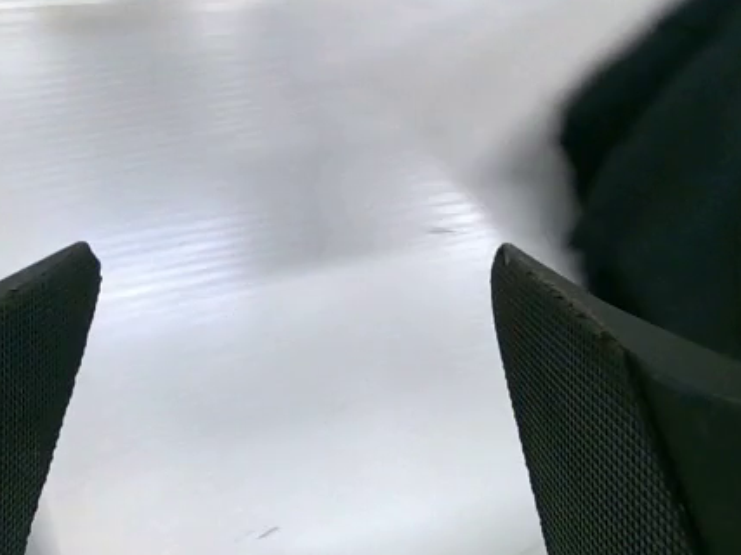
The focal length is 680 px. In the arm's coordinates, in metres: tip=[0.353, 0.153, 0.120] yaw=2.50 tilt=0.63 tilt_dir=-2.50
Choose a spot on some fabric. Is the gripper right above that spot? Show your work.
Fabric: at (717, 144)
Going straight down, the gripper lands at: (243, 144)
Error right in the image ≈ 0.204 m
Error up in the image ≈ -0.010 m
Image right, in the arm's axes = (cos(yaw), sin(yaw)) = (cos(2.50), sin(2.50)) = (-0.801, 0.598)
Image up, in the arm's axes = (-sin(yaw), cos(yaw)) = (-0.598, -0.801)
Move = error right × image right + error up × image up = 0.204 × (-0.801, 0.598) + (-0.010) × (-0.598, -0.801) = (-0.157, 0.130) m
New position = tip + move = (0.353, 0.153) + (-0.157, 0.130) = (0.196, 0.283) m
Length of the move = √((-0.157)² + 0.130²) = 0.204 m
Lined up (within 0.02 m)? 0.204 ≥ 0.02, so no
